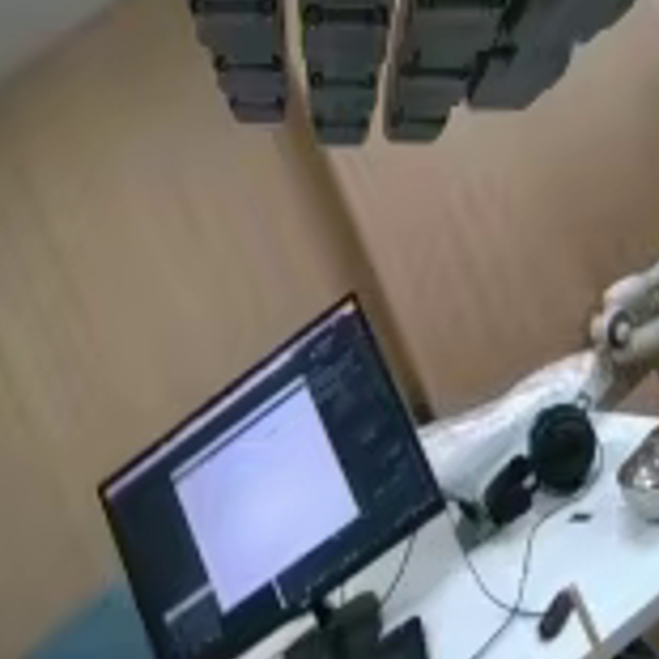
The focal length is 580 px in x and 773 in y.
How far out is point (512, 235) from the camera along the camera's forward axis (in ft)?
8.881

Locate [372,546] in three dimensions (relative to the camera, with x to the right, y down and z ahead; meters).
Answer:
(0.072, 0.280, 0.989)

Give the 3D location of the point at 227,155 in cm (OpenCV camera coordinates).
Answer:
(-48.2, -61.7, 276.2)

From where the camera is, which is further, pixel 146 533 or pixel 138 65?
pixel 138 65

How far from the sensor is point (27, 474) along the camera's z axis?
2636 millimetres

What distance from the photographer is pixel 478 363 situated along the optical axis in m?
2.635

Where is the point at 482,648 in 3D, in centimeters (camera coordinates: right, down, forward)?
(20.4, 32.1, 76.7)

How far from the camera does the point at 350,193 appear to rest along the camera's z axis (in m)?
2.634

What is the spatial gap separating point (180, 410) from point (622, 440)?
6.765ft

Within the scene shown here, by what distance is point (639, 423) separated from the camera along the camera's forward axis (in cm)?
103.9

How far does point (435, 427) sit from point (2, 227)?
2.426 m

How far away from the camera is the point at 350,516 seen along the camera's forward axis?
3.276 ft

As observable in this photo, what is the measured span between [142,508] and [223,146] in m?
1.949

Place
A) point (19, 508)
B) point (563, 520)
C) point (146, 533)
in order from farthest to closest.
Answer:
point (19, 508) → point (146, 533) → point (563, 520)

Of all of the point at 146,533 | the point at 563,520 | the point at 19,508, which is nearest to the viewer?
the point at 563,520

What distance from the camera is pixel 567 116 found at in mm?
2804

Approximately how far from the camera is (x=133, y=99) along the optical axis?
2.757 meters

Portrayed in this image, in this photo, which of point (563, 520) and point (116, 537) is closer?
point (563, 520)

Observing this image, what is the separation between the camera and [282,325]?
108.05 inches

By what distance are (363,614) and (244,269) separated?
1.880 meters

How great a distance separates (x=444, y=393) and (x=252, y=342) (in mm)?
894

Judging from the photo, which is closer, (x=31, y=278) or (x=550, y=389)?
(x=550, y=389)

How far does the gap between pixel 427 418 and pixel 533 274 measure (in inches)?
27.47
